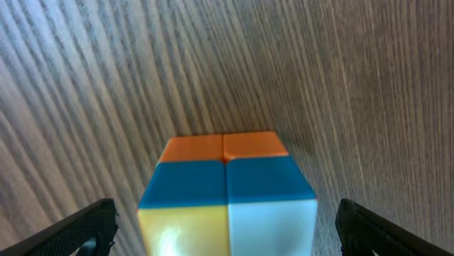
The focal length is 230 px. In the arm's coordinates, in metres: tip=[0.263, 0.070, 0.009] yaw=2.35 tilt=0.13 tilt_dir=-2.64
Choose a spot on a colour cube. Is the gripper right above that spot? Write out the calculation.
Colour cube: pixel (228, 205)
Spot straight below the gripper: (223, 181)
Gap right in the image ~ 0.001 m
Gap up in the image ~ 0.022 m (as if seen from straight overhead; perspective puts the point's pixel below the landing spot)
Image right, in the arm's axes = (cos(yaw), sin(yaw)) = (cos(2.35), sin(2.35)) = (-0.703, 0.711)
Image up, in the arm's axes = (-sin(yaw), cos(yaw)) = (-0.711, -0.703)
Move = gap right * image right + gap up * image up = 0.001 * (-0.703, 0.711) + 0.022 * (-0.711, -0.703) = (-0.016, -0.015) m
New position = tip + move = (0.263, 0.070) + (-0.016, -0.015) = (0.247, 0.055) m
Distance to move = sqrt((-0.016)**2 + (-0.015)**2) = 0.022 m
Lined up (within 0.02 m)? 0.022 >= 0.02, so no
